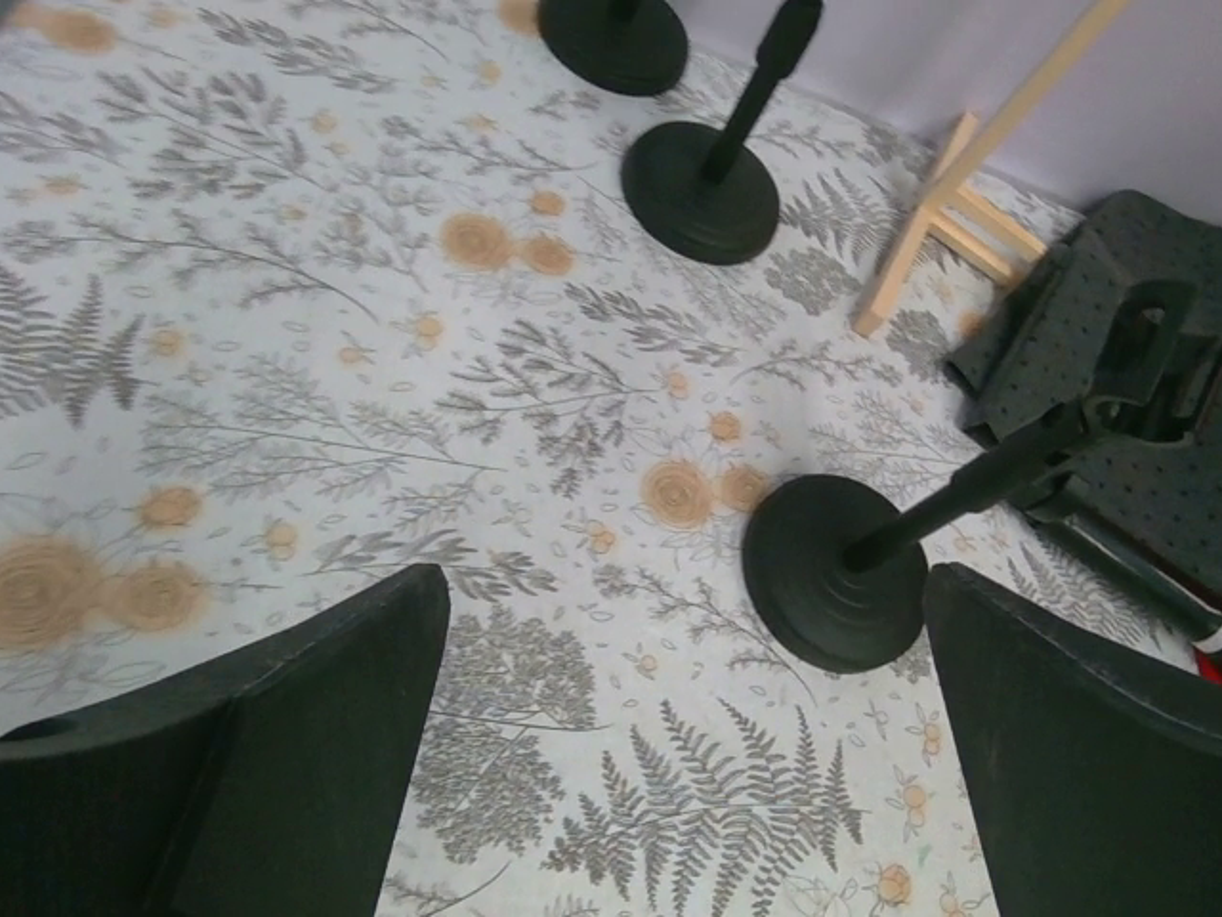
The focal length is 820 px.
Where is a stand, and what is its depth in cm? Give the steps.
Location: (617, 39)
Endpoints: (548, 47), (688, 47)
Apparent size = 688 - 548 = 140 px
Actual size: about 10.1 cm
Distance = focal length * actual size / apparent size = 820 * 10.1 / 140 = 59.2 cm
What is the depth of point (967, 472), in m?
0.35
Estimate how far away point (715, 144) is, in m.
0.51
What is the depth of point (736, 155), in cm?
51.1
